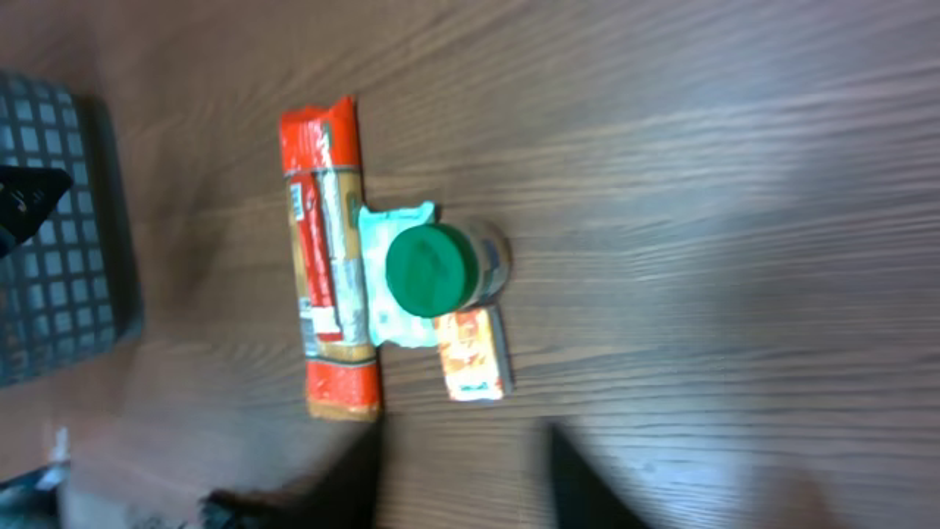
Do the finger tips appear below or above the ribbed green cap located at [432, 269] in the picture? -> Below
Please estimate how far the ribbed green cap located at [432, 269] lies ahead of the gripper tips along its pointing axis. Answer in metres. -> Roughly 0.223 metres
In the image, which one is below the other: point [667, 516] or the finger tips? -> Point [667, 516]
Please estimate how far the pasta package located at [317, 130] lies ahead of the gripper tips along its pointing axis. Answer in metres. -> Roughly 0.363 metres
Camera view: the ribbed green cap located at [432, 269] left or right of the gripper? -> Left
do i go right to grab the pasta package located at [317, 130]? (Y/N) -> N
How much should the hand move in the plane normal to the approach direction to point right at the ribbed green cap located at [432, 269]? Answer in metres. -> Left by 0.024 metres, then down by 0.069 metres
